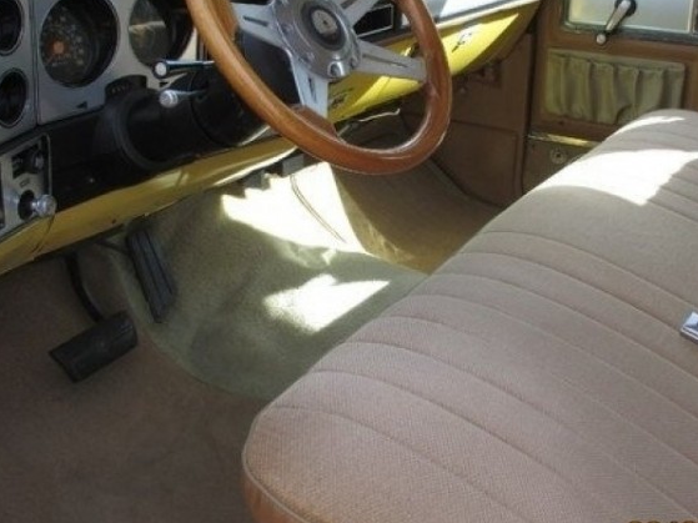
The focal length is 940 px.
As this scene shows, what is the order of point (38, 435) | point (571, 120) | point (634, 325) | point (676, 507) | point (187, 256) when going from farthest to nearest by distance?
point (571, 120) → point (187, 256) → point (38, 435) → point (634, 325) → point (676, 507)

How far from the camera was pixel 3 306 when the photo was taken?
2123mm

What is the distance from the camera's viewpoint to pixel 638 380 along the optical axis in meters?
1.35

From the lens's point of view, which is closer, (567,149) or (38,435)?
(38,435)

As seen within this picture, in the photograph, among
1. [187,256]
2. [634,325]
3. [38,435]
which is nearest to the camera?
[634,325]

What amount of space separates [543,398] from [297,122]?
0.52m

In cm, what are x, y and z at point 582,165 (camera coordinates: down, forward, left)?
(-22, 210, -53)

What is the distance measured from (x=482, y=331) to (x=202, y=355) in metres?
1.02

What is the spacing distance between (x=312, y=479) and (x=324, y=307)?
1.26 metres

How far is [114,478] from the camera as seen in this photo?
77.1 inches

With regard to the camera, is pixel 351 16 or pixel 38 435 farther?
pixel 38 435

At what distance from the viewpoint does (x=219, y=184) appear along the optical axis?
93.7 inches

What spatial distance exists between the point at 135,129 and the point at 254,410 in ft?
2.42

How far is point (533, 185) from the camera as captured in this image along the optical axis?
10.1 ft

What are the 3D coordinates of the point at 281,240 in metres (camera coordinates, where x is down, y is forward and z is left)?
(-0.06, 2.57, 0.18)

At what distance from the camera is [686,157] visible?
6.88ft

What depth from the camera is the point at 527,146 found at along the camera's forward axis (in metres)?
3.03

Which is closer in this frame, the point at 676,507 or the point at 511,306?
the point at 676,507

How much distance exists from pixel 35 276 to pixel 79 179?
52 centimetres

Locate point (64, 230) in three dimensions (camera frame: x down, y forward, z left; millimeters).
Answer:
(-62, 1865, 555)

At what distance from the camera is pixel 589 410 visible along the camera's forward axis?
1.26 m

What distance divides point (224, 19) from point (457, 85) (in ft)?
5.81

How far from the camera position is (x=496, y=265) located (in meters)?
1.63
